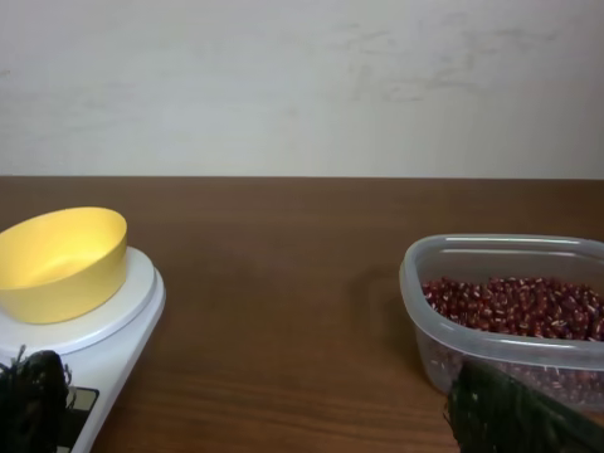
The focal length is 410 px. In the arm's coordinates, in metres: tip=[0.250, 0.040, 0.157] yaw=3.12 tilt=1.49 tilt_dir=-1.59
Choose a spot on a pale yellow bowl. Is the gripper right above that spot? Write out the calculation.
Pale yellow bowl: pixel (47, 268)
Where the gripper would land: below the picture
Error right in the picture ≈ -0.206 m
Error up in the picture ≈ 0.238 m
Picture right, in the arm's axes = (cos(yaw), sin(yaw)) = (cos(3.12), sin(3.12)) = (-1.000, 0.022)
Picture up, in the arm's axes = (-sin(yaw), cos(yaw)) = (-0.022, -1.000)
Move = error right × picture right + error up × picture up = -0.206 × (-1.000, 0.022) + 0.238 × (-0.022, -1.000) = (0.201, -0.243) m
Goal = tip + move = (0.250, 0.040) + (0.201, -0.243) = (0.451, -0.203) m
Distance to move = √(0.201² + (-0.243)²) = 0.315 m
Lined up (within 0.02 m)? 0.315 ≥ 0.02, so no
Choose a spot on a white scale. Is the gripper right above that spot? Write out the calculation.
White scale: pixel (113, 327)
Where the gripper would land: below the picture
Error right in the picture ≈ -0.126 m
Error up in the picture ≈ 0.169 m
Picture right, in the arm's axes = (cos(yaw), sin(yaw)) = (cos(3.12), sin(3.12)) = (-1.000, 0.022)
Picture up, in the arm's axes = (-sin(yaw), cos(yaw)) = (-0.022, -1.000)
Move = error right × picture right + error up × picture up = -0.126 × (-1.000, 0.022) + 0.169 × (-0.022, -1.000) = (0.122, -0.172) m
Goal = tip + move = (0.250, 0.040) + (0.122, -0.172) = (0.372, -0.132) m
Distance to move = √(0.122² + (-0.172)²) = 0.211 m
Lined up (within 0.02 m)? 0.211 ≥ 0.02, so no
